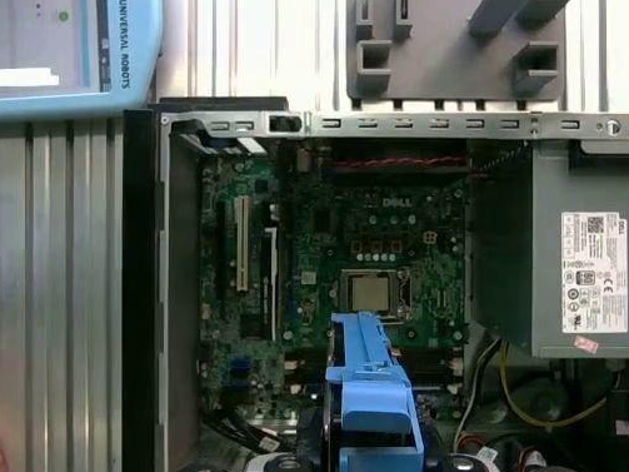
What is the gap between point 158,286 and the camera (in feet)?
1.02

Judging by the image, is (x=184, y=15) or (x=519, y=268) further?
(x=184, y=15)

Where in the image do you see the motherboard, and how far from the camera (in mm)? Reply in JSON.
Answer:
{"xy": [350, 243], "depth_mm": 454}

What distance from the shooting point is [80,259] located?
48.5 centimetres

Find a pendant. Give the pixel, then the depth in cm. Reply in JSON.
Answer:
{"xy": [38, 18], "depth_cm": 45.7}

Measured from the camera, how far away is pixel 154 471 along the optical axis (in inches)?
12.10

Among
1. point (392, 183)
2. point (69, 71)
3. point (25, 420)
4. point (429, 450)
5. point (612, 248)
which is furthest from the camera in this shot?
point (25, 420)

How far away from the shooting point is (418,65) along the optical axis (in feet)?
1.52

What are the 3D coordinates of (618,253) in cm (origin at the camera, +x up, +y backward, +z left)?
(-1.1, -30.8, -19.5)

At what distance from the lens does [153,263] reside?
1.016ft

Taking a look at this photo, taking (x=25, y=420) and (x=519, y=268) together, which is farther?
(x=25, y=420)

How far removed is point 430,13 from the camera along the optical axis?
0.46 meters

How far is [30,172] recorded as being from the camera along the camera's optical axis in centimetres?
48.9

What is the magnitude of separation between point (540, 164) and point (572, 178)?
0.02 meters

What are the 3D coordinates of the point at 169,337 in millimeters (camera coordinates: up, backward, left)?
(-64, -316, 91)

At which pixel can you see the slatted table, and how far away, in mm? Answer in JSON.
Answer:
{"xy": [60, 306], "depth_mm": 487}

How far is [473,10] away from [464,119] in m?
0.22

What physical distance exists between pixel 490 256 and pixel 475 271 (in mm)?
47

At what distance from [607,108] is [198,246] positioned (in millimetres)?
409

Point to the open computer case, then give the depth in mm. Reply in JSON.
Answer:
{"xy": [143, 306], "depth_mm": 308}

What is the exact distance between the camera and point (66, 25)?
45.3cm
